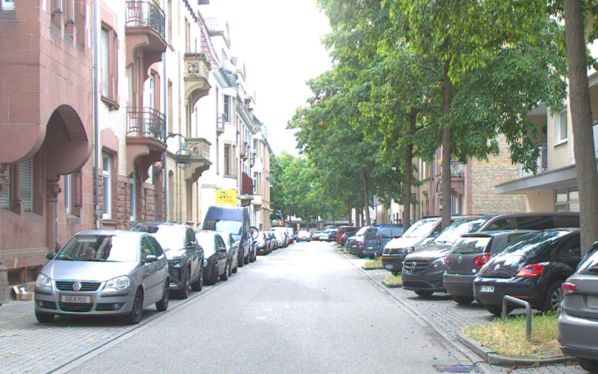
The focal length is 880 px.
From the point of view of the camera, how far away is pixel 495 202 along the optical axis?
163 feet

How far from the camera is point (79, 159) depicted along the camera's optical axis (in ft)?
69.2

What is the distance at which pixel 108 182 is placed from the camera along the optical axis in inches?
1120

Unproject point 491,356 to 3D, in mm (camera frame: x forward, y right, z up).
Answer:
(10321, 2299, -1934)

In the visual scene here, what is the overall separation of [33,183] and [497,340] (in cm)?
1331

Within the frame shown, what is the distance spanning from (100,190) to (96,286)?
41.5 ft

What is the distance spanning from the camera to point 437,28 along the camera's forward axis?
53.9ft

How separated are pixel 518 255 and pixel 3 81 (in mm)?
10318

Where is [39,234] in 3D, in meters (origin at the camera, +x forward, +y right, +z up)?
(20.59, -5.95, -1.06)

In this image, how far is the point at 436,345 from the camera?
38.4 ft

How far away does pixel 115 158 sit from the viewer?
2856 centimetres

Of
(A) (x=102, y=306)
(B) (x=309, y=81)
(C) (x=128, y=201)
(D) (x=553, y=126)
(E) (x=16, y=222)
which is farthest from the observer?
(B) (x=309, y=81)

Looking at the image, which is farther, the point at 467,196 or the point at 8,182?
the point at 467,196

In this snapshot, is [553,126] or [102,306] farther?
[553,126]

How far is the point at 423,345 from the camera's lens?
1183cm

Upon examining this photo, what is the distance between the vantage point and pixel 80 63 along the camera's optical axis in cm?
2035

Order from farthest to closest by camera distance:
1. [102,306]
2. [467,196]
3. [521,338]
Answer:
1. [467,196]
2. [102,306]
3. [521,338]

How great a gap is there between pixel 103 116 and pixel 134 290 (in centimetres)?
1349

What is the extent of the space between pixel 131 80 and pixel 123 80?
4.70 feet

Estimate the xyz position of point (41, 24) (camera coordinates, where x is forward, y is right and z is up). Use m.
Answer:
(17.63, -5.01, 3.00)

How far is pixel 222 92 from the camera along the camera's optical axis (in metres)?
61.4

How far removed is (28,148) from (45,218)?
12.9 ft

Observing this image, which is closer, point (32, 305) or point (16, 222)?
point (32, 305)
